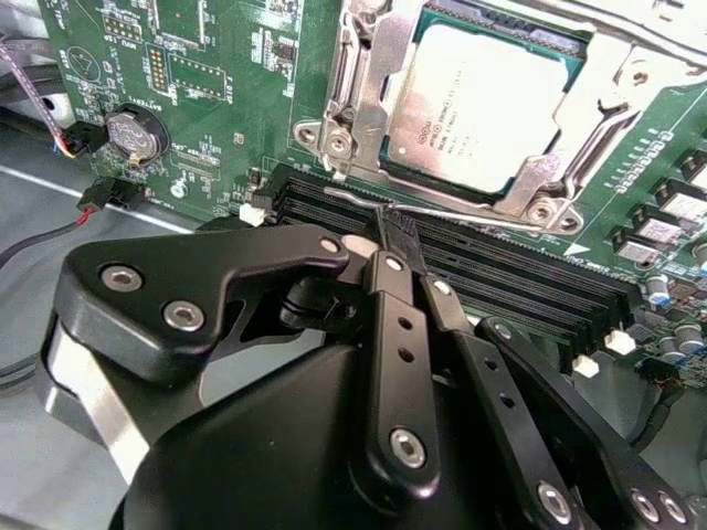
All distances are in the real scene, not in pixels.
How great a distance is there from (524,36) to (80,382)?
12.2 centimetres

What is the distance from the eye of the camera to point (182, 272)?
8.2 cm

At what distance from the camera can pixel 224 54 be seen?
137 mm

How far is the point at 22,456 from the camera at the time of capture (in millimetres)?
131

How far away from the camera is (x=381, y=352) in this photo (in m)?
0.083

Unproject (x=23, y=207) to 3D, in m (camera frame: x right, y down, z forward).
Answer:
(-0.144, -0.024, 0.190)

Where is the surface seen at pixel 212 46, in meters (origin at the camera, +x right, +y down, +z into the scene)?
(-0.044, -0.068, 0.136)

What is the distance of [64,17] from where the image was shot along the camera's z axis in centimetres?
14.3

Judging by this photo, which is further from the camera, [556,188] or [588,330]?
[588,330]

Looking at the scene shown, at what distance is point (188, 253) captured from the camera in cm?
8.7

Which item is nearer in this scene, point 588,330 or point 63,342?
point 63,342

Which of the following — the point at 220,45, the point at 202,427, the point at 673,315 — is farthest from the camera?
the point at 673,315

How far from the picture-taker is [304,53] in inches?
5.12

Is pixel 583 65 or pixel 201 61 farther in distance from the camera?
pixel 201 61

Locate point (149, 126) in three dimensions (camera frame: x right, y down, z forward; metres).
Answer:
(-0.075, -0.050, 0.160)

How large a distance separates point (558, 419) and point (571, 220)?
0.251 ft

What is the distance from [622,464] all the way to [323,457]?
0.204 ft

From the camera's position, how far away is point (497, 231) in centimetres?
15.9

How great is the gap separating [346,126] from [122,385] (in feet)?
0.330

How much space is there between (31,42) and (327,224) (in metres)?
0.140

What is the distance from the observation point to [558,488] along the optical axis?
0.070m

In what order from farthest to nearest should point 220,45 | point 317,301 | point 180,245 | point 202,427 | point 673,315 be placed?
point 673,315, point 220,45, point 317,301, point 180,245, point 202,427

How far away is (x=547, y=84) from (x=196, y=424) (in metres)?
0.112
